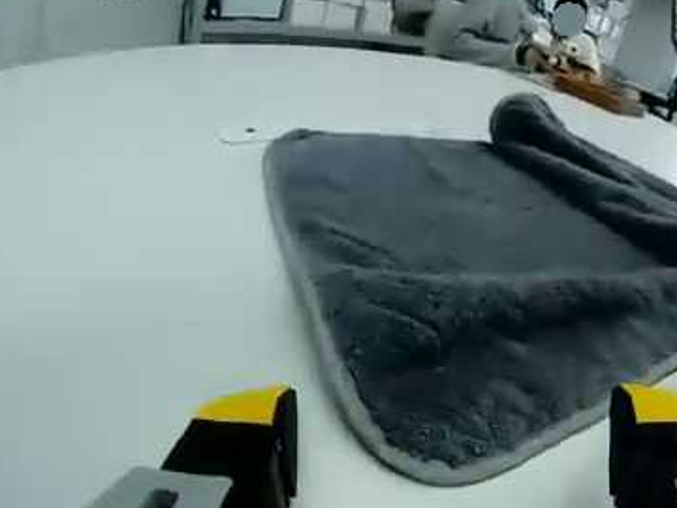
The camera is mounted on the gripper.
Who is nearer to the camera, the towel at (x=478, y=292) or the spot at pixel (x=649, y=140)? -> towel at (x=478, y=292)
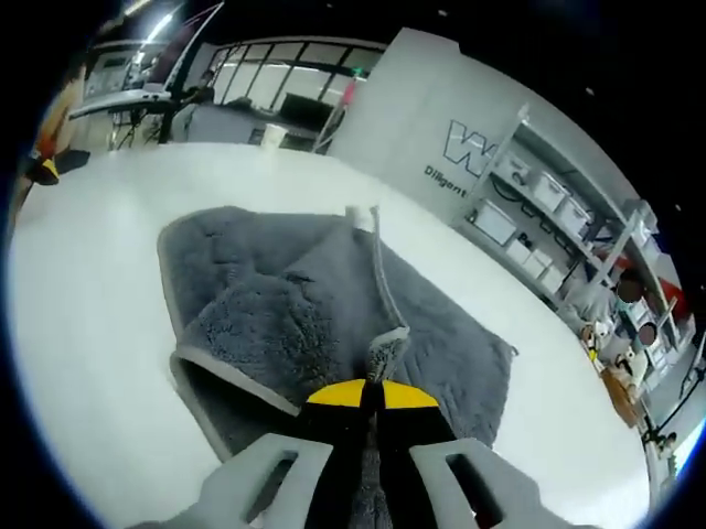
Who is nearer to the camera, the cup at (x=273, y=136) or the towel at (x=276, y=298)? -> towel
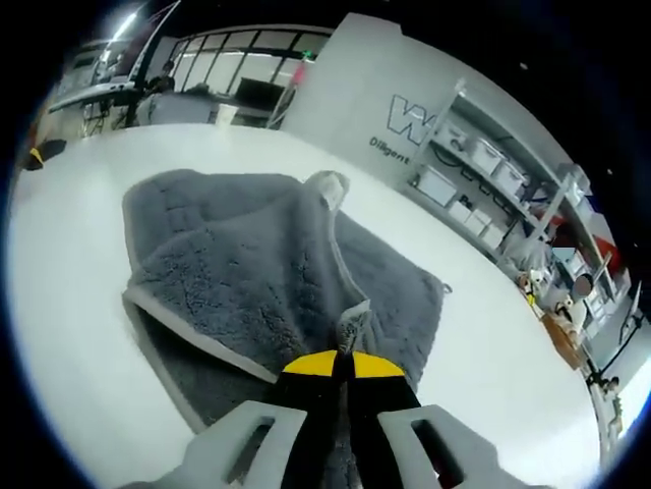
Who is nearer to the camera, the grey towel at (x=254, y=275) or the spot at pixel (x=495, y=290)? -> grey towel at (x=254, y=275)
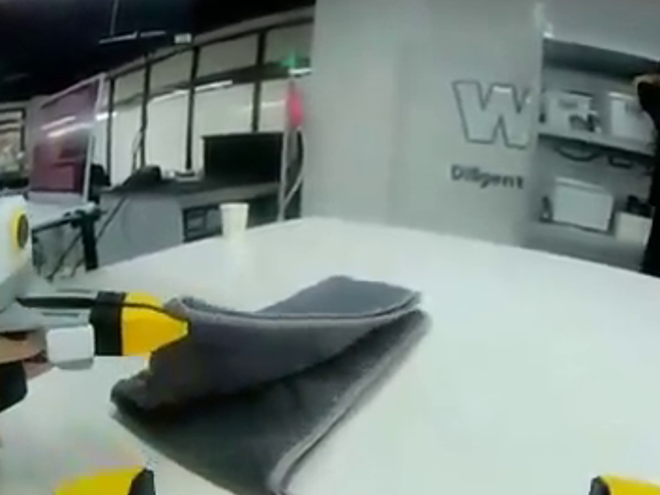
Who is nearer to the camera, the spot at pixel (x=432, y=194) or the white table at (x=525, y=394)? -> white table at (x=525, y=394)
